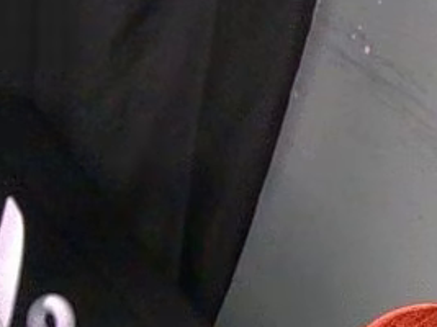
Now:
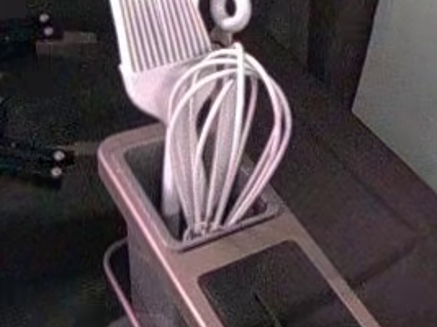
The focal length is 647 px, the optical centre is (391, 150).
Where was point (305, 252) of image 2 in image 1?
out of view
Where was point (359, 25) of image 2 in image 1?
[240, 212]
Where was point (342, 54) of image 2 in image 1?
[221, 240]
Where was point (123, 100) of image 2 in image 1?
out of view
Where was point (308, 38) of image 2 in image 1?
[186, 222]
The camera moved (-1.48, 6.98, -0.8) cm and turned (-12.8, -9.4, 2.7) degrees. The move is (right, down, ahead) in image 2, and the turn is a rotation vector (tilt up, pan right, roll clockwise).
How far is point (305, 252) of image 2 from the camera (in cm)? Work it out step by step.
Same point in image 1: out of view, so can't triangulate
Estimated depth ≈ 27.1 cm
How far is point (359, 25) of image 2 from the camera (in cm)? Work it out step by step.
Same point in image 1: (240, 212)
Lens distortion: small
Without the rotation = (240, 212) rotated by (12.8, 9.4, -2.7) degrees = (348, 71)
Shift in y = 71 − 25 = 46 px
Pixels from centre = 71 − 150 = -79 px
Depth = (focal length × move down − pixels from centre × move ahead) ÷ shift = (647 × 6.98 − (-79) × (-0.8)) ÷ 46 = (4516.06 − 63.2) ÷ 46 = 4452.86 ÷ 46 = 96.8 cm
